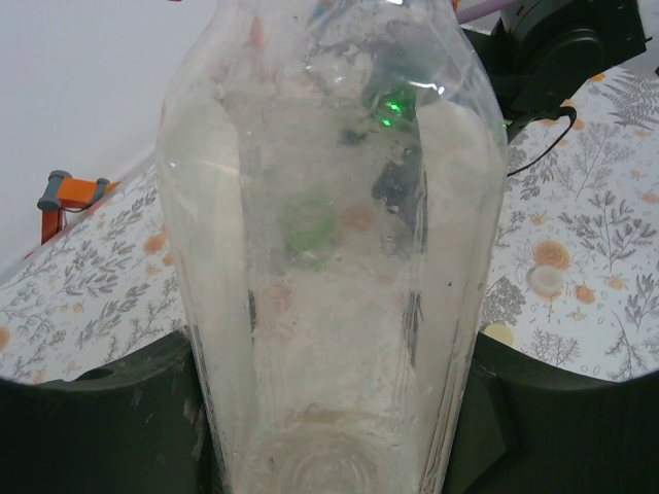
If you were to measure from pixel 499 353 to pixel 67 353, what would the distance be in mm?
534

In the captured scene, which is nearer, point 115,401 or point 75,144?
point 115,401

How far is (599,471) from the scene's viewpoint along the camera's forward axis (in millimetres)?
44

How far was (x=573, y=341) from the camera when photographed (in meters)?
0.416

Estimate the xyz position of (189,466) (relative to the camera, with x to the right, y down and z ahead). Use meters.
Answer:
(-0.028, 0.045, 0.082)

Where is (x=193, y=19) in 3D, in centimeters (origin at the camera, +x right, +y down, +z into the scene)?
(-20.4, -35.3, 61.5)

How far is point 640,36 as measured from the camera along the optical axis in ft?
0.745

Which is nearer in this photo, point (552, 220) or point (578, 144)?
point (552, 220)

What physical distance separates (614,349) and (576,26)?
0.329 meters

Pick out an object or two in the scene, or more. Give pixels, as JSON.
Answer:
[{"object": "clear bottle", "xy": [330, 206]}]

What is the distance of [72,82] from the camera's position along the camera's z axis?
0.531 meters

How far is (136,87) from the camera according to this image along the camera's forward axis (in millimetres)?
601

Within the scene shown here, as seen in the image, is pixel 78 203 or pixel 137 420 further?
pixel 78 203

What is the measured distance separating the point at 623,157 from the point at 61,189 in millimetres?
791

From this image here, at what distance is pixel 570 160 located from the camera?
1.778ft

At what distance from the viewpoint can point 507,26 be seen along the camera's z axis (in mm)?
267

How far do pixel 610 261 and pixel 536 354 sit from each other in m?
0.150

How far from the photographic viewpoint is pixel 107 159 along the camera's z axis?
0.622 m
